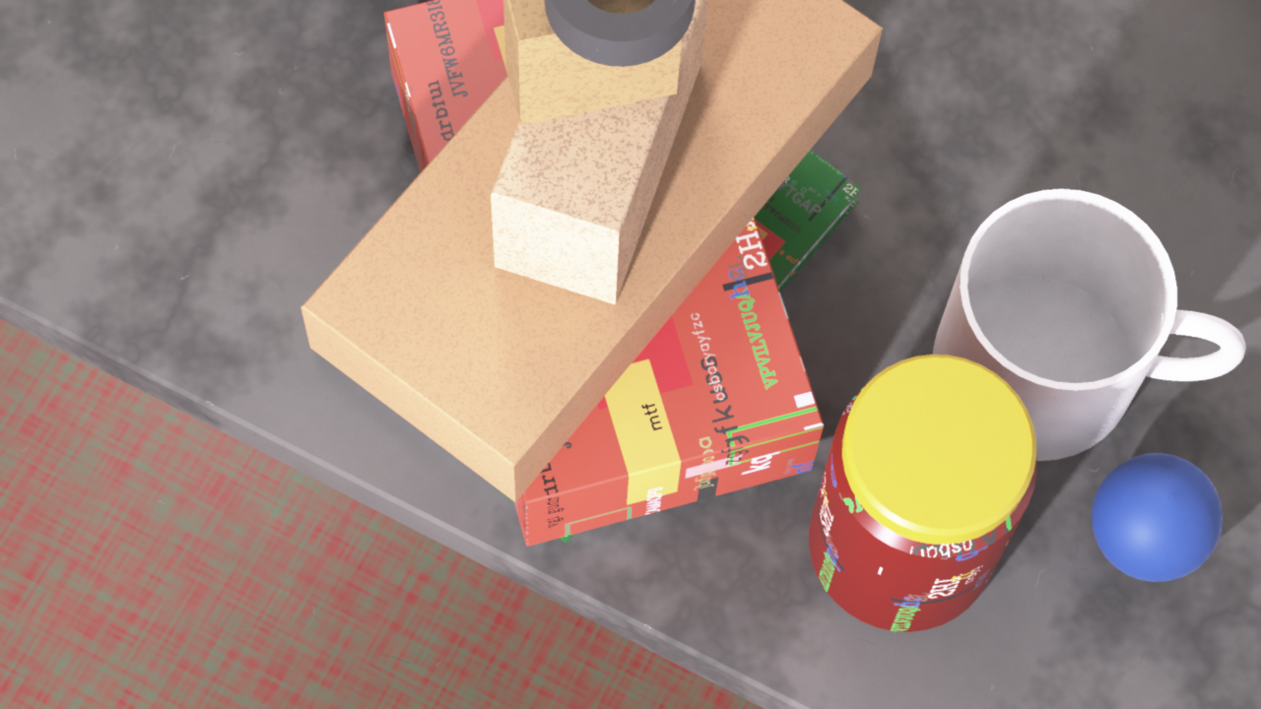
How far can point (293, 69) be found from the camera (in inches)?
48.87

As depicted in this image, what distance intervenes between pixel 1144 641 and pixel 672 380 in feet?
0.76

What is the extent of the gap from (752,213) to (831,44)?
0.251 feet

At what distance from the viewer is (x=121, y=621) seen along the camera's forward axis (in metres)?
2.04

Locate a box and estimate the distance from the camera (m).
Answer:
(588, 185), 1.016 m

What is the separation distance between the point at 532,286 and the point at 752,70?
0.13 m

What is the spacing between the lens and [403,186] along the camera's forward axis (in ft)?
4.01

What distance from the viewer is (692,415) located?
110.8 centimetres

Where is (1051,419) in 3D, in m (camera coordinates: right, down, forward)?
(0.175, 0.027, 1.134)

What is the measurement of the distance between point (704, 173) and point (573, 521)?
0.511 feet

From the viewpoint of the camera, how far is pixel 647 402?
1109 mm

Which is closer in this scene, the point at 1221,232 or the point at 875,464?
the point at 875,464

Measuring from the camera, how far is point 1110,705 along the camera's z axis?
1.14m

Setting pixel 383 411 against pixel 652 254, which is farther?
pixel 383 411

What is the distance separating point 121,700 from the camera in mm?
2022

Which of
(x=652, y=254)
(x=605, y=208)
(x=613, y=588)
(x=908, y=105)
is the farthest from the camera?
(x=908, y=105)

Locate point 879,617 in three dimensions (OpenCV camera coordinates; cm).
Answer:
(10.3, 10.9, 113.4)

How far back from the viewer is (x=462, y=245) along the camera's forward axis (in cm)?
108.2
